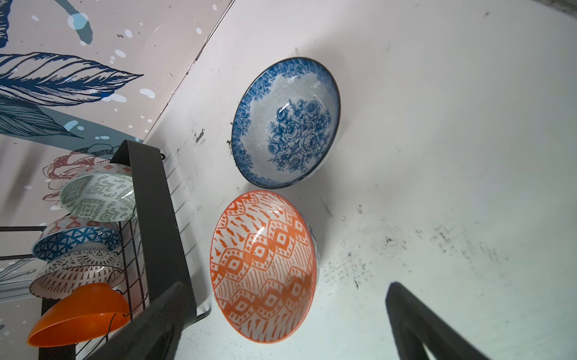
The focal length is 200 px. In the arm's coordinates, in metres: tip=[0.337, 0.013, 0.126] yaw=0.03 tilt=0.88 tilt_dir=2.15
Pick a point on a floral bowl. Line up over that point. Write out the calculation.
Floral bowl: at (285, 124)
Going straight down, the gripper lands at: (351, 261)
Error right in the image ≈ -0.060 m
Error up in the image ≈ 0.140 m
Image right, in the arm's axes = (cos(yaw), sin(yaw)) = (cos(0.03), sin(0.03)) = (1.000, 0.030)
Image up, in the arm's axes = (-sin(yaw), cos(yaw)) = (-0.030, 1.000)
Move = error right · image right + error up · image up = -0.060 · (1.000, 0.030) + 0.140 · (-0.030, 1.000) = (-0.064, 0.138) m
Goal = tip + move = (0.337, 0.013) + (-0.064, 0.138) = (0.273, 0.151) m
Length of the move = √((-0.064)² + 0.138²) = 0.152 m
Already lined up (within 0.02 m)? 0.152 ≥ 0.02, so no
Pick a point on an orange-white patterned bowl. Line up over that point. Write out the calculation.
Orange-white patterned bowl: at (263, 251)
Going straight down, the gripper lands at: (351, 261)
Error right in the image ≈ -0.095 m
Error up in the image ≈ 0.006 m
Image right, in the arm's axes = (cos(yaw), sin(yaw)) = (cos(0.03), sin(0.03)) = (1.000, 0.030)
Image up, in the arm's axes = (-sin(yaw), cos(yaw)) = (-0.030, 1.000)
Move = error right · image right + error up · image up = -0.095 · (1.000, 0.030) + 0.006 · (-0.030, 1.000) = (-0.095, 0.003) m
Goal = tip + move = (0.337, 0.013) + (-0.095, 0.003) = (0.242, 0.016) m
Length of the move = √((-0.095)² + 0.003²) = 0.095 m
Already lined up (within 0.02 m)? 0.095 ≥ 0.02, so no
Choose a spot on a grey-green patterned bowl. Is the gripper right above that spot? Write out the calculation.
Grey-green patterned bowl: at (97, 196)
Going straight down, the gripper lands at: (351, 261)
Error right in the image ≈ -0.417 m
Error up in the image ≈ 0.084 m
Image right, in the arm's axes = (cos(yaw), sin(yaw)) = (cos(0.03), sin(0.03)) = (1.000, 0.030)
Image up, in the arm's axes = (-sin(yaw), cos(yaw)) = (-0.030, 1.000)
Move = error right · image right + error up · image up = -0.417 · (1.000, 0.030) + 0.084 · (-0.030, 1.000) = (-0.420, 0.071) m
Goal = tip + move = (0.337, 0.013) + (-0.420, 0.071) = (-0.083, 0.084) m
Length of the move = √((-0.420)² + 0.071²) = 0.426 m
Lined up (within 0.02 m)? 0.426 ≥ 0.02, so no
